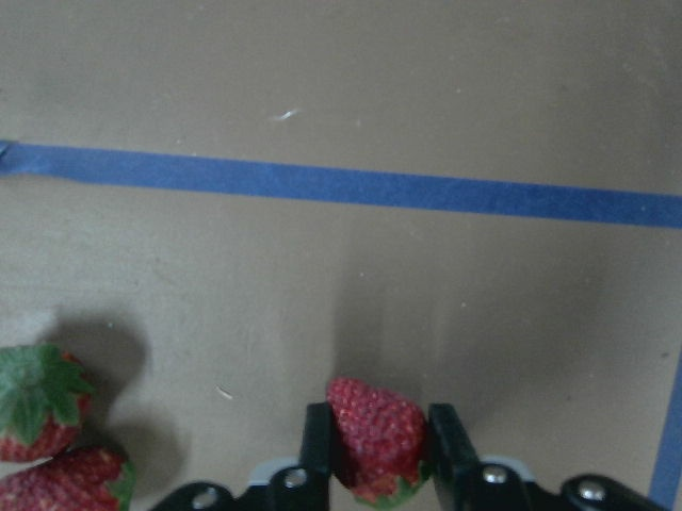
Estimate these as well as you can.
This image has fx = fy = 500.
Prompt: What's the range from the camera to the spot at pixel (275, 172)?
1) 3.3 centimetres
2) 14.4 centimetres
3) 6.9 centimetres
Response: 2

Prompt: Estimate the distance from the camera to the spot at pixel (498, 263).
1) 15.1 centimetres
2) 67.6 centimetres
3) 31.9 centimetres
Response: 1

Prompt: In this picture, how far from the camera is the spot at pixel (584, 25)?
1) 36.3 centimetres
2) 13.8 centimetres
3) 58.9 centimetres
4) 22.4 centimetres
Response: 2

